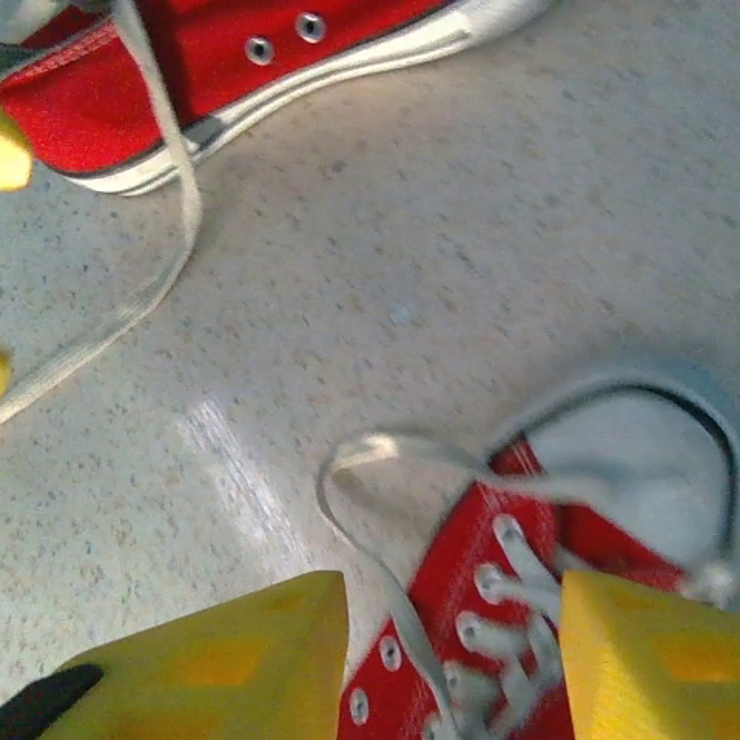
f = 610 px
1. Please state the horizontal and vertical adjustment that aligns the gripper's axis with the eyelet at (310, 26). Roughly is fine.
5 cm to the left / 9 cm up.
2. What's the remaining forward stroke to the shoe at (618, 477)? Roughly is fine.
8 cm.
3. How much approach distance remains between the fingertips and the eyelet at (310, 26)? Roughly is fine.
16 cm.
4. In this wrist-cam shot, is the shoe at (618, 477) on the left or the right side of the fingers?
Right.
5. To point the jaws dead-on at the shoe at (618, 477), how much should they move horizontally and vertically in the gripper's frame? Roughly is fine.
5 cm to the right / 3 cm down.
